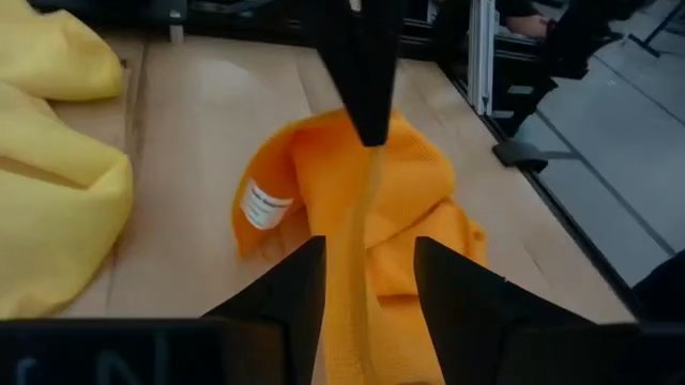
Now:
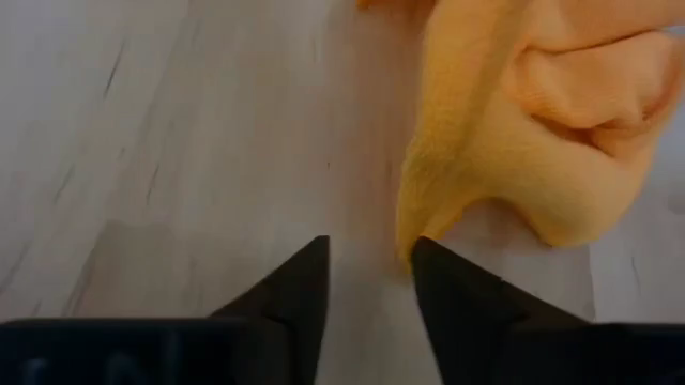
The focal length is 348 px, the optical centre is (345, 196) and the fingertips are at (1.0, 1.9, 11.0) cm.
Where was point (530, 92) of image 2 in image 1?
[380, 279]
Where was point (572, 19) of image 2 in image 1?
[389, 218]
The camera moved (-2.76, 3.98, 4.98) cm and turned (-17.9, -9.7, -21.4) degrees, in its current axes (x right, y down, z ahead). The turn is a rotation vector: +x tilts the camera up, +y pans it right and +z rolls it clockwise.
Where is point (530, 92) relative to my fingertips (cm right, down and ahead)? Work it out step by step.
Same point in image 1: (380, 279)
Lens distortion: small
Without the rotation = (380, 279) rotated by (17.9, 9.7, 21.4) degrees = (425, 190)
Parallax in x = 425 - 530 = -105 px
Pixels from centre = 425 - 345 = 80 px
Depth = (focal length * move right - pixels from centre * move ahead) / parallax = (348 * (-2.76) - 80 * 4.98) / (-105) = (-960.48 - 398.4) / (-105) = -1358.88 / (-105) = 12.9 cm
Right of the camera = (x - centre x) * depth / focal length = (530 - 345) * 12.9 / 348 = 6.9 cm
Down from the camera = (y - centre y) * depth / focal length = (92 - 196) * 12.9 / 348 = -3.9 cm
Offset = (right, down, depth) - fingertips = (6.9, -3.9, 12.9) - (1.0, 1.9, 11.0) = (5.9, -5.8, 1.9) cm
Would closing now pinch that exact spot? no
